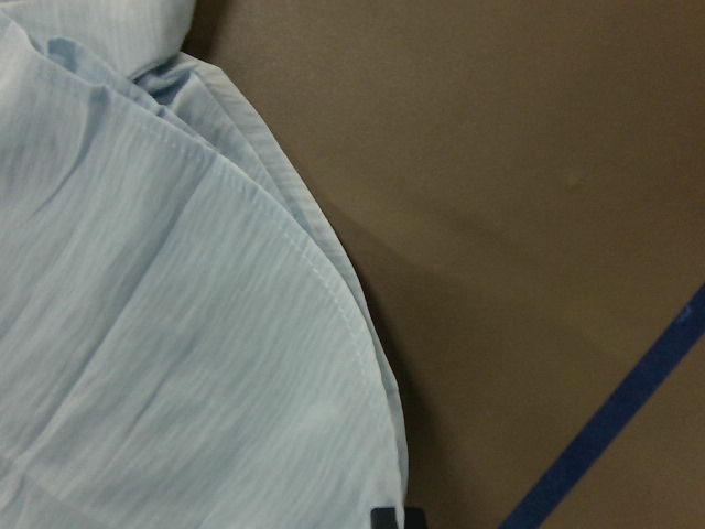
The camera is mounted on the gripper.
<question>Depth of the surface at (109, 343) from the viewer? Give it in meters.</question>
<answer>0.210 m</answer>
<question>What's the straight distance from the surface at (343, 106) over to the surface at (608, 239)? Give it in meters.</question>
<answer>0.109 m</answer>
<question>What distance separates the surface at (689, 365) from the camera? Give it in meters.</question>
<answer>0.171 m</answer>
